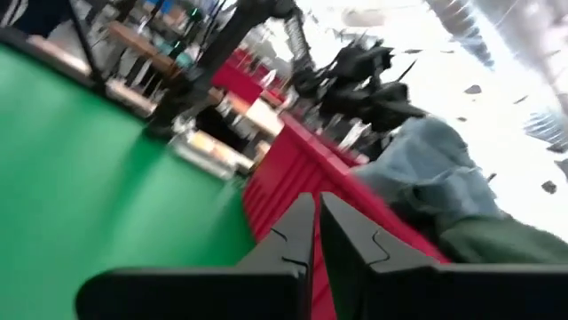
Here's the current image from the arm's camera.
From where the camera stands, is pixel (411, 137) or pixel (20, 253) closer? pixel (20, 253)
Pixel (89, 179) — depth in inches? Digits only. 15.2
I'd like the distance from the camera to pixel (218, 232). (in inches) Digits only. 19.3
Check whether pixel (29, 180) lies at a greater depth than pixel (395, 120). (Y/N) N
